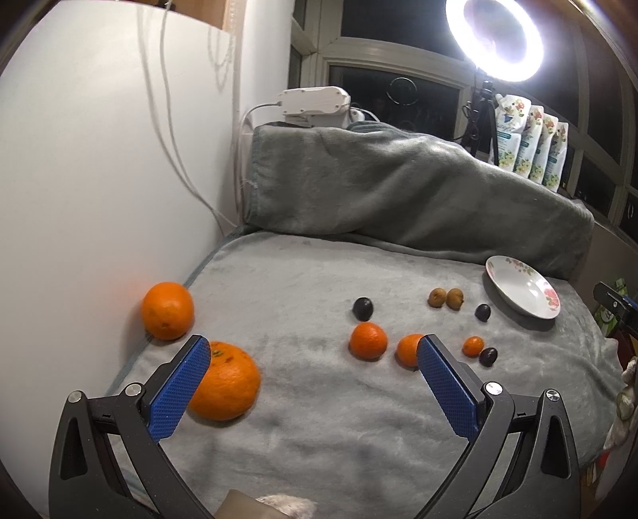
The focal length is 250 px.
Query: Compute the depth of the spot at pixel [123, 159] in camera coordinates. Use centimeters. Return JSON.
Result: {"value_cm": 17.6}
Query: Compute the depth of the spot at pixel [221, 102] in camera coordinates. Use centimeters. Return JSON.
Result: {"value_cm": 31.9}
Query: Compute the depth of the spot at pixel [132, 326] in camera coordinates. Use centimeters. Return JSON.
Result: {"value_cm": 22.4}
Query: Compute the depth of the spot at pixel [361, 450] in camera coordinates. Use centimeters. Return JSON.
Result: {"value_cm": 15.6}
